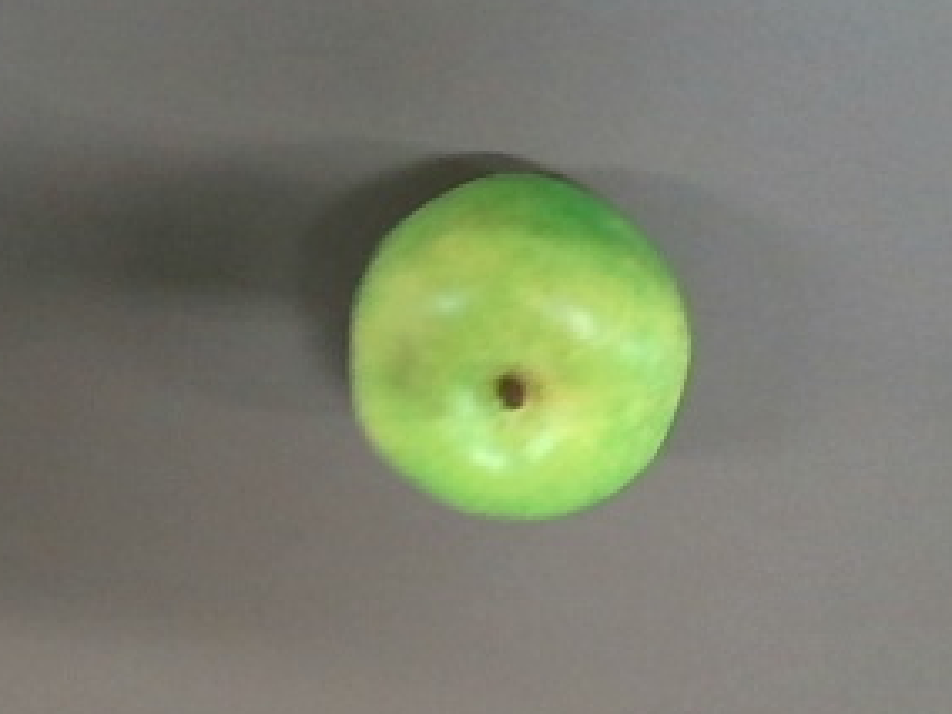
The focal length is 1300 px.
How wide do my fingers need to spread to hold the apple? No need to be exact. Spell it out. Eight centimetres.
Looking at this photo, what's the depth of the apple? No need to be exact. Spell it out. Thirty centimetres.
